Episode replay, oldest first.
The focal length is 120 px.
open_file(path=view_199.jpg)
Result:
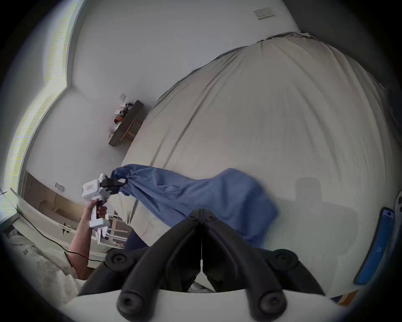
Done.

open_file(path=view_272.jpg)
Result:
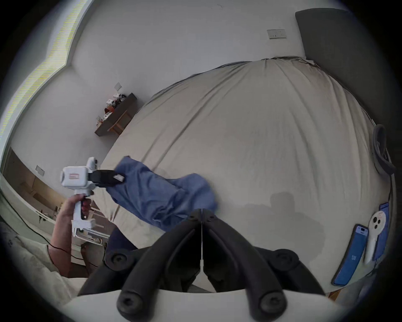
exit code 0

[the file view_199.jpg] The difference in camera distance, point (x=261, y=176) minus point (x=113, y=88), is -1.17 m.
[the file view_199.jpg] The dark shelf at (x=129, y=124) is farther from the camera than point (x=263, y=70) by 1.12 m.
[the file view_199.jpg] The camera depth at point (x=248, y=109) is 0.34 m.
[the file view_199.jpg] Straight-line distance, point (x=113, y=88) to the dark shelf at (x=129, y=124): 0.78 m.
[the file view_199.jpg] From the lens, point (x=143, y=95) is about 1.55 m away.
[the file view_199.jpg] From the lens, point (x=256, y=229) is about 0.17 m away.
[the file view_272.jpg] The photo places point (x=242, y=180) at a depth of 0.29 m.
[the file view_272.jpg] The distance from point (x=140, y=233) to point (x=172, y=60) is 1.56 m.
